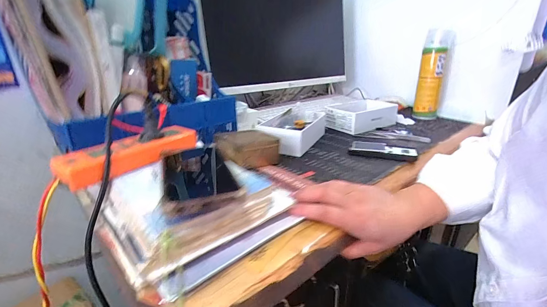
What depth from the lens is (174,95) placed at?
0.618m

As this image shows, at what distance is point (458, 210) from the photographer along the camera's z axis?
0.361 metres

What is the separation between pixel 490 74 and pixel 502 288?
0.720 meters

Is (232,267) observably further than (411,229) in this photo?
No

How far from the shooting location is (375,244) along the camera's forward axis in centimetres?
34.1

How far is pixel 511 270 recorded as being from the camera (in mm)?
255

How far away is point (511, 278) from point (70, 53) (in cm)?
58.8

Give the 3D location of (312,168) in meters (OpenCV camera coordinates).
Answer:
(0.069, 0.026, 0.491)

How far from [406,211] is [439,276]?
0.437 m

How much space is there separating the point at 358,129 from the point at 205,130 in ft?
1.189

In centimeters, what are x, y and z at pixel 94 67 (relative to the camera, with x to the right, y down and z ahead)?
(-27.4, -13.3, 42.5)

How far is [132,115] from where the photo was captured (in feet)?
1.499

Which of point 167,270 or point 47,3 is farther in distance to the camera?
point 47,3

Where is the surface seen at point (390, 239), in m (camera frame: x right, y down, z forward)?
(0.144, 0.106, 0.340)

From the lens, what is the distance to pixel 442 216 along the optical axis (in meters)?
0.355

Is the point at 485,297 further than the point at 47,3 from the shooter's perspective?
No

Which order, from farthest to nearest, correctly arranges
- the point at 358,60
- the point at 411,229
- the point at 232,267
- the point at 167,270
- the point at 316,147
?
the point at 358,60
the point at 316,147
the point at 411,229
the point at 232,267
the point at 167,270

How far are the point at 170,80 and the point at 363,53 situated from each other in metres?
0.733

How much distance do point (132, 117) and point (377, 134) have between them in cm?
52.4

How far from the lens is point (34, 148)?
586 mm

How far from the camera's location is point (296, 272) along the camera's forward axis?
11.18 inches

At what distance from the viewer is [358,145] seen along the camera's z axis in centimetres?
56.3

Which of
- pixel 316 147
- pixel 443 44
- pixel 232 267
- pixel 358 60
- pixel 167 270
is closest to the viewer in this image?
pixel 167 270
